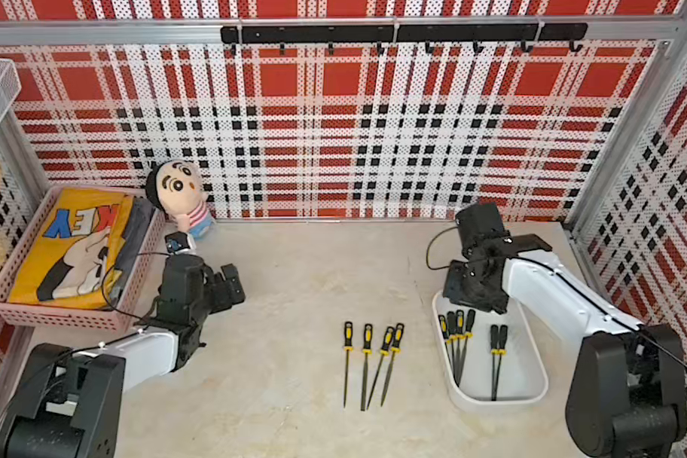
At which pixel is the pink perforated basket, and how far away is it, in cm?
(77, 317), 102.1 cm
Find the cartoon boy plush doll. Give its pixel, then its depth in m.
(175, 184), 1.106 m
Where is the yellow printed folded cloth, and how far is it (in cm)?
(74, 257), 108.7 cm
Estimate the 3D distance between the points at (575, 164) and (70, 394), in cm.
108.2
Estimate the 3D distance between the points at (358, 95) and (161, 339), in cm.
62.1
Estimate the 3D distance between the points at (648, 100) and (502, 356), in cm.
53.3
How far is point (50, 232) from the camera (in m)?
1.122
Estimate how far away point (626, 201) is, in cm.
111.7
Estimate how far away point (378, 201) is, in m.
1.267
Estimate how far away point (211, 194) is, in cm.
124.1
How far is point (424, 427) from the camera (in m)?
0.938
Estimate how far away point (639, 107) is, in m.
1.017
